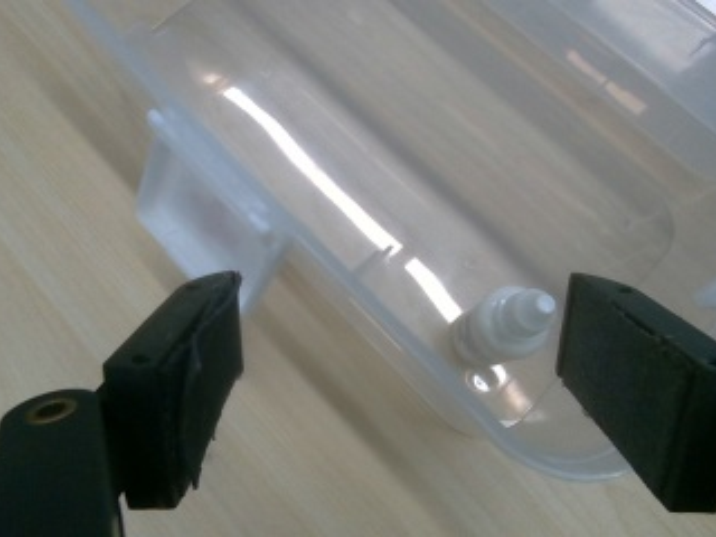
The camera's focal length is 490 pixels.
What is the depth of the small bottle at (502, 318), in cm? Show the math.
Real size: about 2.8 cm
Opposite edges: (490, 294), (521, 356)
Apparent size = sqrt((521 - 490)^2 + (356 - 294)^2) = 69 px
Depth = focal length * real size / apparent size = 490 * 2.8 / 69 = 19.9 cm
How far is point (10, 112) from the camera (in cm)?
27.8
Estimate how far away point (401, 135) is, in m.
0.279
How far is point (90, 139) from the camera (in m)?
0.274
